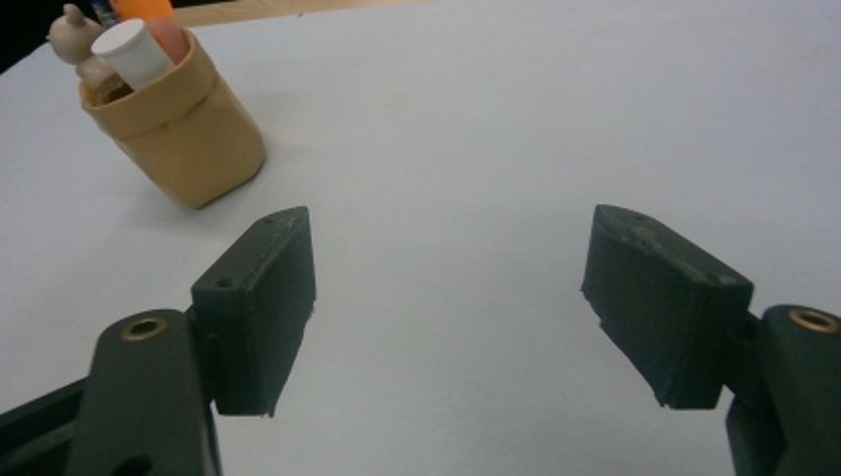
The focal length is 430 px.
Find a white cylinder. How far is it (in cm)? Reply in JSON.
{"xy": [127, 46], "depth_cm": 19.5}
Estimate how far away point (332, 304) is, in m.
0.196
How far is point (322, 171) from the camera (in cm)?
25.8
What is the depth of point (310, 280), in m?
0.098
